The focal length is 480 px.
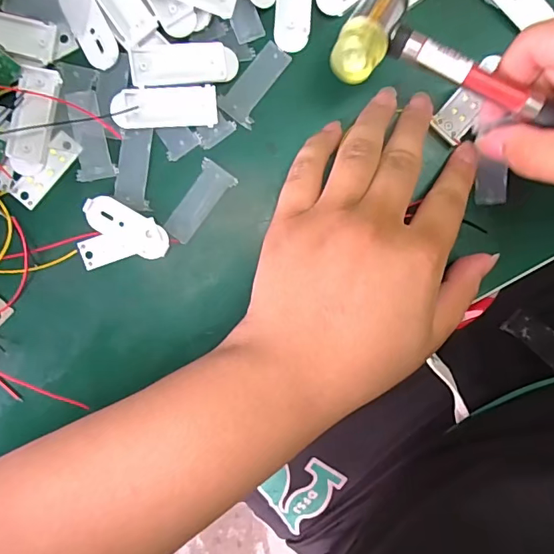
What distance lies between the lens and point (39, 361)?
0.893 feet

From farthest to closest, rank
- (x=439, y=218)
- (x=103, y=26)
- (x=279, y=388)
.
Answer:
(x=103, y=26) → (x=439, y=218) → (x=279, y=388)

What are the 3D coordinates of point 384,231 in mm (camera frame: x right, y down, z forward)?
(51, -21, 225)

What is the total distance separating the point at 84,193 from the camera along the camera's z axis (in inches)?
10.59

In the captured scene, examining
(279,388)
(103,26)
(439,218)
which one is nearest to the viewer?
(279,388)

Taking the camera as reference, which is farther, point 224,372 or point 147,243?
point 147,243

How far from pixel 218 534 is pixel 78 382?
899mm

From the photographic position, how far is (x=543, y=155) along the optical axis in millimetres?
231

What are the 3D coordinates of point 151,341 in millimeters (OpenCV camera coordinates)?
(-72, 37, 273)

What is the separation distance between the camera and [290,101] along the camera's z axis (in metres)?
0.277

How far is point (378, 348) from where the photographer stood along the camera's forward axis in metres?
0.224

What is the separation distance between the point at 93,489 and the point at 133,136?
7.18 inches

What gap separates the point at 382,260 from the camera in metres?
0.222

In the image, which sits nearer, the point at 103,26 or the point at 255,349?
the point at 255,349

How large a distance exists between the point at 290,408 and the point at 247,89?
17.7cm

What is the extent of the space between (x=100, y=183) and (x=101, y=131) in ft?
0.095

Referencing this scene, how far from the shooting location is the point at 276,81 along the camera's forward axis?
27.6cm

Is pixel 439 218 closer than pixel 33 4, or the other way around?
pixel 439 218

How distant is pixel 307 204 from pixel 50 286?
0.153m

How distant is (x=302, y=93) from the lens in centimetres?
27.8

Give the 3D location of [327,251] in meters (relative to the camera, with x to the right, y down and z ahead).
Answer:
(0.024, -0.012, 0.229)

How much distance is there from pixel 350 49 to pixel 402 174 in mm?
66

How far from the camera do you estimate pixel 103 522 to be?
0.665 feet
